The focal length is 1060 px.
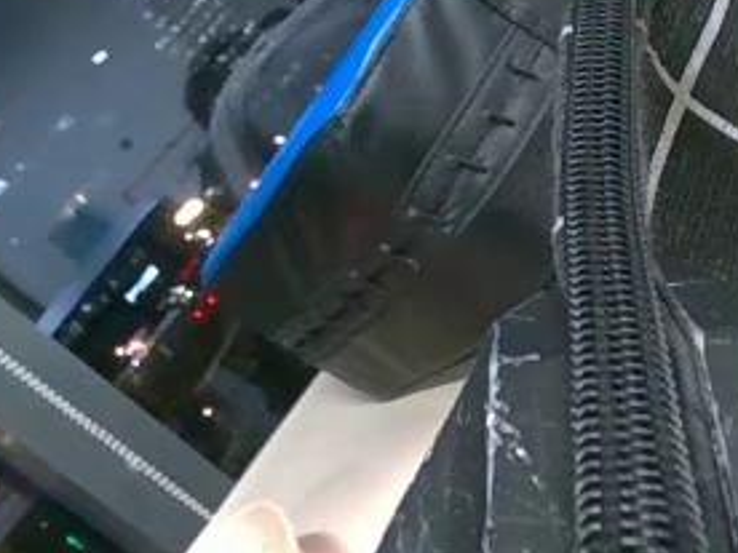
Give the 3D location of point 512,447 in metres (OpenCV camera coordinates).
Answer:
(0.009, 0.011, 0.068)

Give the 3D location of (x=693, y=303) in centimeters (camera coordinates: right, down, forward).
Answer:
(2.4, 0.2, 7.7)

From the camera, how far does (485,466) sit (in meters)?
0.07

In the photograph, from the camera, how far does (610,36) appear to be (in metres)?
0.10

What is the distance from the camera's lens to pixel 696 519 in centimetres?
5.8

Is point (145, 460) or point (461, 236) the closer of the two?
point (461, 236)

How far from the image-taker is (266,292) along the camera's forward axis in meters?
0.47

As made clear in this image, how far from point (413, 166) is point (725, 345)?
0.31m

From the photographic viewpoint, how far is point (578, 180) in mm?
84

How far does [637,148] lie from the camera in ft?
0.28

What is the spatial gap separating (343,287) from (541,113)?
0.11 metres

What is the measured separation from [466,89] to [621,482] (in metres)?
0.33

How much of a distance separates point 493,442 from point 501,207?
0.32 meters

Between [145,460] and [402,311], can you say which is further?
[145,460]

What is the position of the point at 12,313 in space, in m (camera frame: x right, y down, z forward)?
(-0.283, 0.031, 0.902)

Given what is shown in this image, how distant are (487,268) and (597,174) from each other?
0.31 metres

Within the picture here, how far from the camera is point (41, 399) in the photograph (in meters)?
0.89

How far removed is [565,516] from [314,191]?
13.15 inches

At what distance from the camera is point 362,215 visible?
15.44 inches

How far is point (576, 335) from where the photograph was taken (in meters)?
0.07
